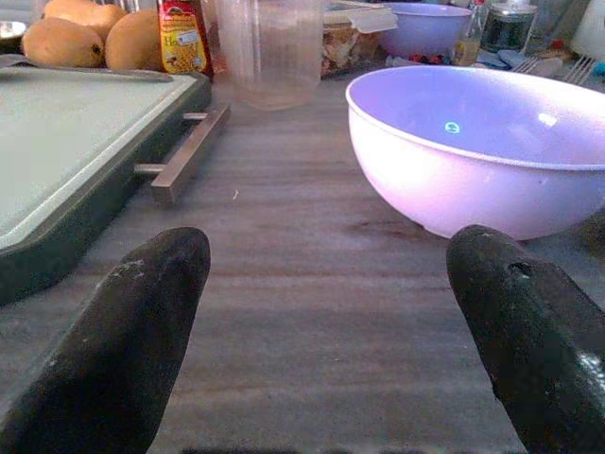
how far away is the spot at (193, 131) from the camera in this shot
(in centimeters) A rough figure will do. 26
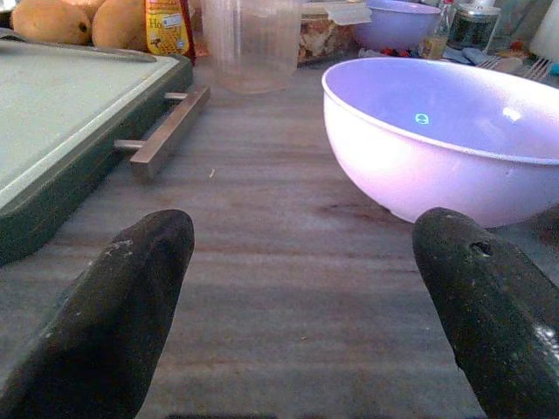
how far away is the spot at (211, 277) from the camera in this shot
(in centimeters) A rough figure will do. 15
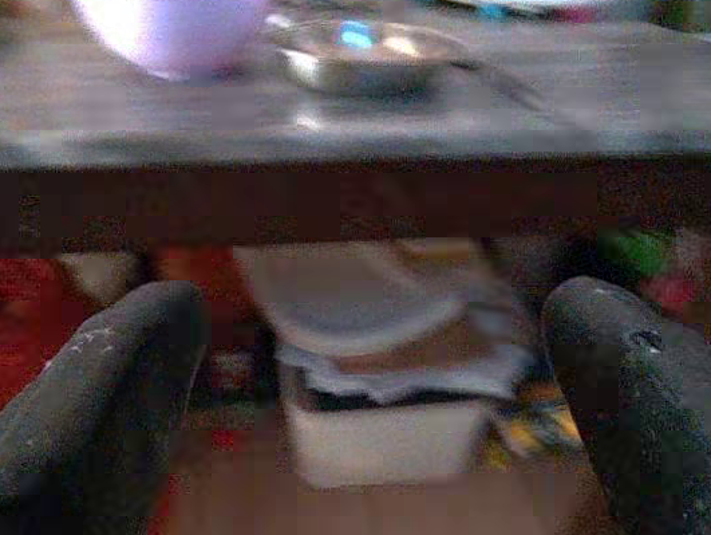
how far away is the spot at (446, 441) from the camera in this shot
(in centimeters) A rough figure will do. 82
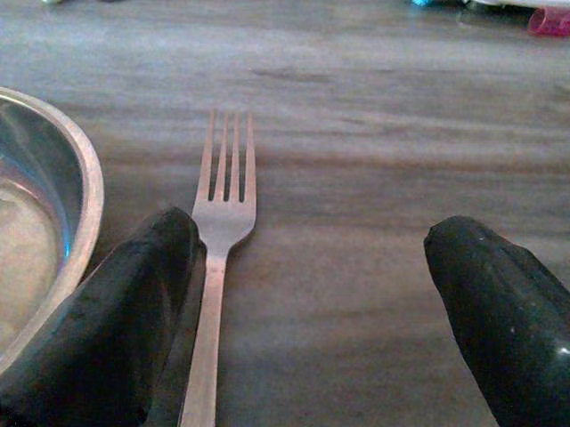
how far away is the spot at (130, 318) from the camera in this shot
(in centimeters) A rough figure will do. 6
